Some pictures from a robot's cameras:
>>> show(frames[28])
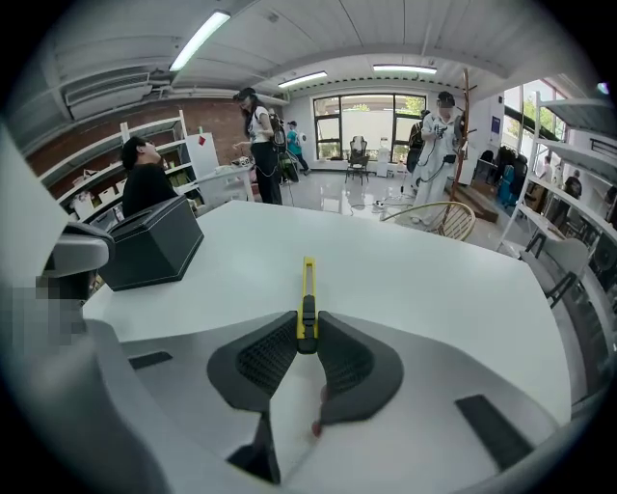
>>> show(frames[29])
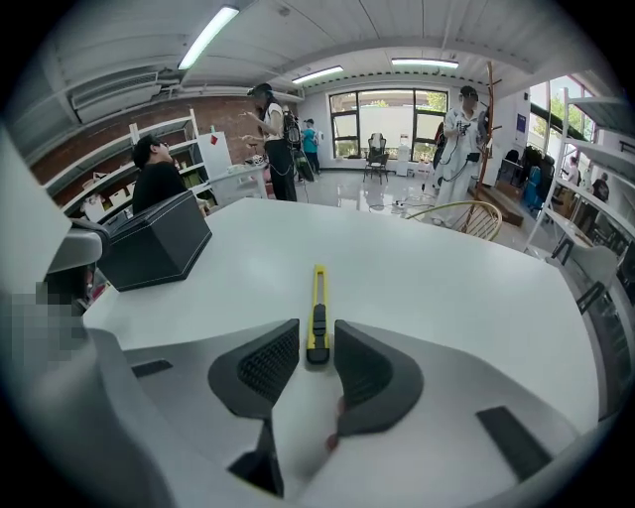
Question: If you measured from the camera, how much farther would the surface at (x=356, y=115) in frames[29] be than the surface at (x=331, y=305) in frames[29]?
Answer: The gap is 3.41 m.

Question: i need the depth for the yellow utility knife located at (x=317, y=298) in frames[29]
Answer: About 0.14 m from the camera.

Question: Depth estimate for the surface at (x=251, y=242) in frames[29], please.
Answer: Close to 0.22 m.

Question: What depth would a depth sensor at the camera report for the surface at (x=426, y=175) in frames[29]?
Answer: The depth is 3.45 m.

